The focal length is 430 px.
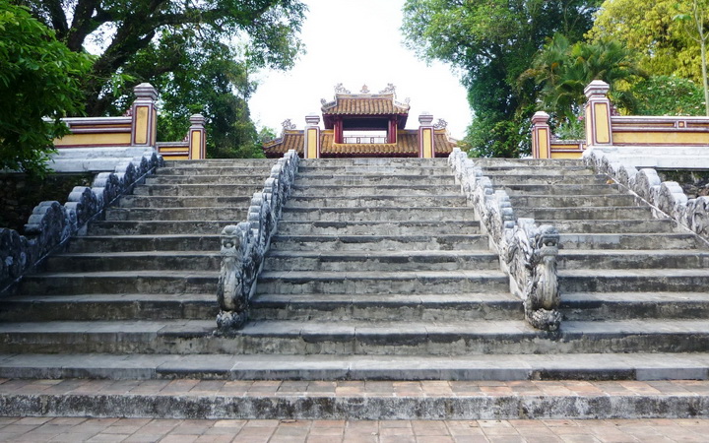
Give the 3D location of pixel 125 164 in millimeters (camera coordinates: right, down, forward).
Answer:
(-4018, -994, 7469)

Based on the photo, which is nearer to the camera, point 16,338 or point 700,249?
point 16,338

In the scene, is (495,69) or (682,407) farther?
(495,69)

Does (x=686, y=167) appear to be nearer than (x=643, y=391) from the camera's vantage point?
No

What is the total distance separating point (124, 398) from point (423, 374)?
238 cm

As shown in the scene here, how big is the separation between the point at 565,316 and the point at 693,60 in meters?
19.1

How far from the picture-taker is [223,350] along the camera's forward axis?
4.05 meters

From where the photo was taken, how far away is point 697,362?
145 inches

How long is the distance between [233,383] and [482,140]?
19922mm

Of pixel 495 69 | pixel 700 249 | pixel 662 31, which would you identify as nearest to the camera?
pixel 700 249

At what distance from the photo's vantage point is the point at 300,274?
16.9 ft

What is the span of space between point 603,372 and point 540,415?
812mm

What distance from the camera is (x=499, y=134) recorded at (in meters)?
20.9

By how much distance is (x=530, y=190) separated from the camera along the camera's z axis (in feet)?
24.2

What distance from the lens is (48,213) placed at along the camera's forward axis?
5449 millimetres

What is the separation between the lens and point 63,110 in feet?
15.2

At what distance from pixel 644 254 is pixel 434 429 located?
4013 mm

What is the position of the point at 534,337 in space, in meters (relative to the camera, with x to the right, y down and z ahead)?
(1.69, 1.09, 4.01)

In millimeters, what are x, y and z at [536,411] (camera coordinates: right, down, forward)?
(1357, 1424, 3180)

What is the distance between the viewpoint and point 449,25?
74.2 ft

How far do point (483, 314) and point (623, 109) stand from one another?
15.6m

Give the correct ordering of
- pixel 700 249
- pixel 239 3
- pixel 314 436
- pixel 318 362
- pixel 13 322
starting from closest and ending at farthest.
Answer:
1. pixel 314 436
2. pixel 318 362
3. pixel 13 322
4. pixel 700 249
5. pixel 239 3

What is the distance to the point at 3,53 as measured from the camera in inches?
147
